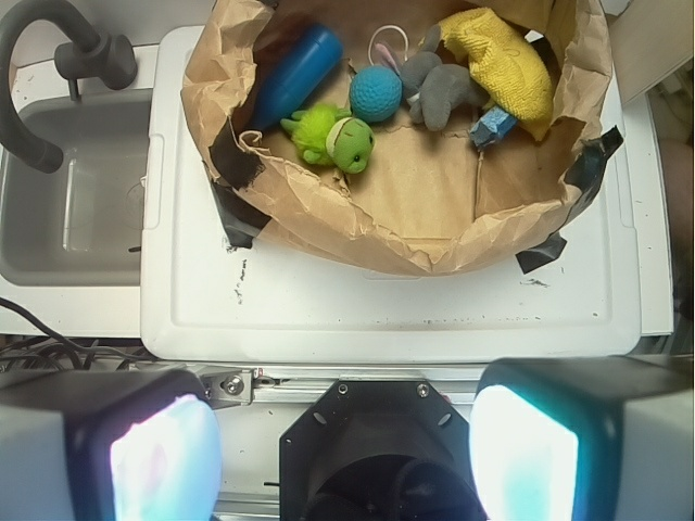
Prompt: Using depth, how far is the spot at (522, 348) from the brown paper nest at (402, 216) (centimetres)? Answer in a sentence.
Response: Going straight from the spot at (522, 348) to the brown paper nest at (402, 216) covers 14 cm.

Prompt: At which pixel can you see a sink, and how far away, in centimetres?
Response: (65, 216), 32 cm

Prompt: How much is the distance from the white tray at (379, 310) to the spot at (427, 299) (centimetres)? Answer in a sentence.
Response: The distance of the white tray at (379, 310) from the spot at (427, 299) is about 4 cm.

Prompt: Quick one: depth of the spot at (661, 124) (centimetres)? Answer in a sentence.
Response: In this image, the depth of the spot at (661, 124) is roughly 30 cm.

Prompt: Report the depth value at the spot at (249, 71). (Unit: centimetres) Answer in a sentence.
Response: Looking through the camera, the spot at (249, 71) is about 20 cm away.

